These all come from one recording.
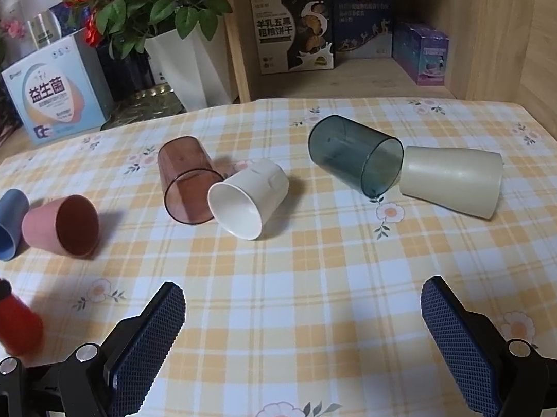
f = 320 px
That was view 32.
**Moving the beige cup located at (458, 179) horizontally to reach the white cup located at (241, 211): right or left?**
left

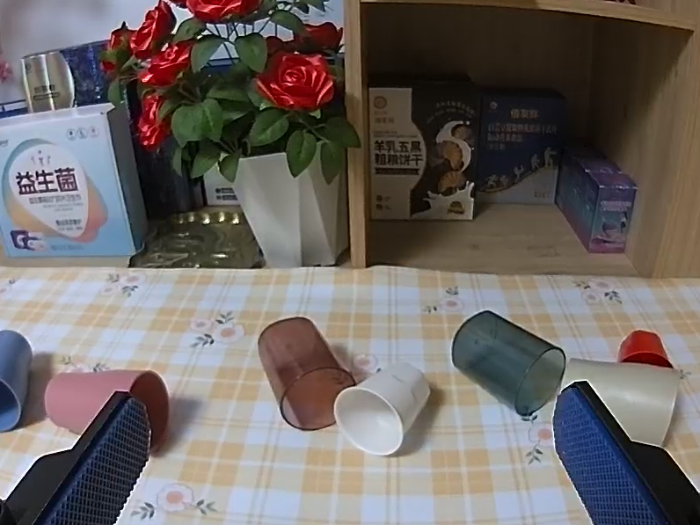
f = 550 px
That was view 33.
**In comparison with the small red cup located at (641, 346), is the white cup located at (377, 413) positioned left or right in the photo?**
left

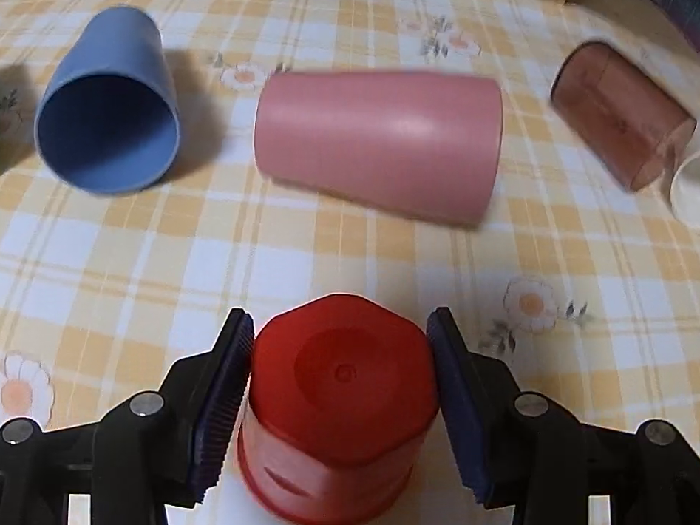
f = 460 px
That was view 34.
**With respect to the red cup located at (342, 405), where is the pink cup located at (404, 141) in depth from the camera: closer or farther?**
farther

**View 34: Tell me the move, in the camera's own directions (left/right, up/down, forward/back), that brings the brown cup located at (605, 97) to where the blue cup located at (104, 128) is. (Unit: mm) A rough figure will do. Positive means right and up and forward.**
-302, -26, -26

